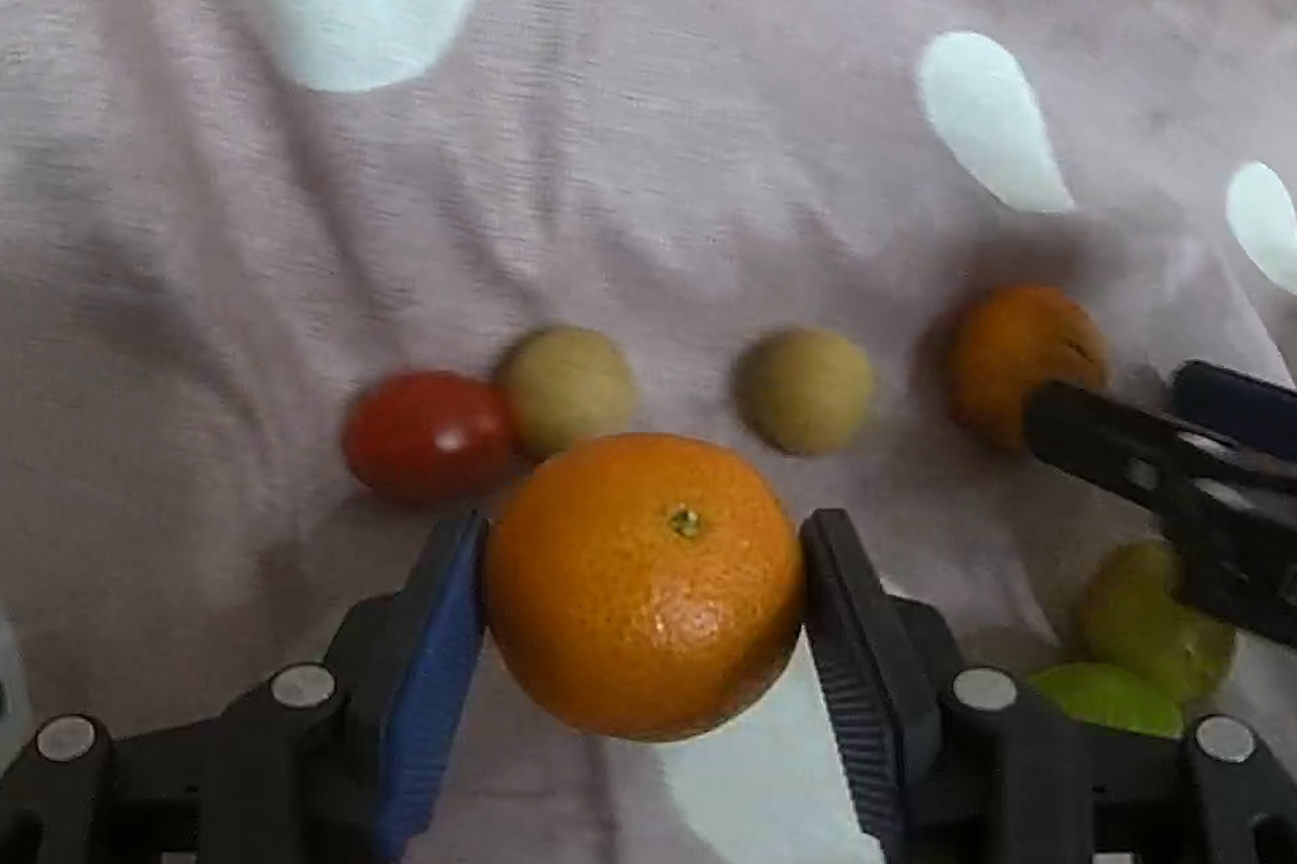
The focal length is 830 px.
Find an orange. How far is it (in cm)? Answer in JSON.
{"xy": [646, 589], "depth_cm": 9.4}
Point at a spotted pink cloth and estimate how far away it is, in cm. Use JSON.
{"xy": [108, 197], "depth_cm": 11.0}
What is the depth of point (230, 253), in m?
0.131
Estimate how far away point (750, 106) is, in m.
0.184
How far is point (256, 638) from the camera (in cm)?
10.9
